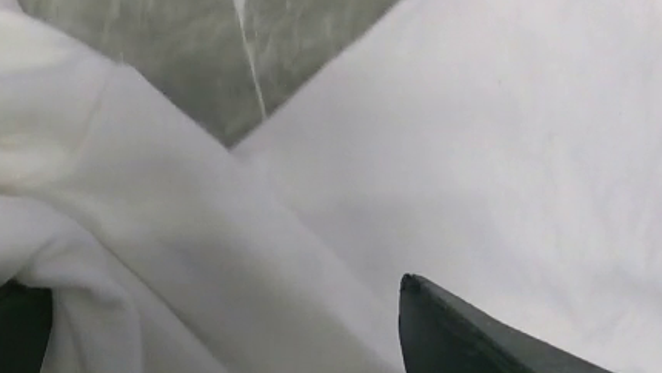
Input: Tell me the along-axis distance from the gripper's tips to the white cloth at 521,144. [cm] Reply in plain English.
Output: 7.7 cm.
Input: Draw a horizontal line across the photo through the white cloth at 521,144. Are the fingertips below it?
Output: Yes.
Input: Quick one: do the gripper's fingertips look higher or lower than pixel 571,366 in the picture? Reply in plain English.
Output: In the picture, the gripper's fingertips appear higher than pixel 571,366.
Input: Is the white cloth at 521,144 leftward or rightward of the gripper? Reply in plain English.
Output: The answer is right.
